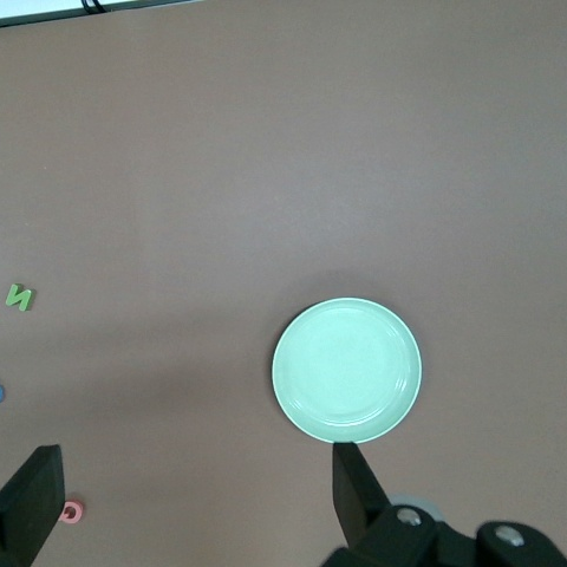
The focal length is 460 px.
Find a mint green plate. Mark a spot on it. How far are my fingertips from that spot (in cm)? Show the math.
Where the fingertips would meet: at (198, 451), depth ≈ 16.4 cm
Mint green plate: at (347, 366), depth ≈ 62.3 cm
Ahead = object depth − fingertip depth = 62.3 − 16.4 = 45.9 cm
Right of the fingertips ≈ 17.4 cm
Down from the fingertips ≈ 5.1 cm
Total distance = √(ahead² + right² + down²) = √(45.9² + 17.4² + 5.1²) = 49.4 cm
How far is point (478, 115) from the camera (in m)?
0.60
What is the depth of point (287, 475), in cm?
63.9
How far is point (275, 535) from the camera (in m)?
0.65
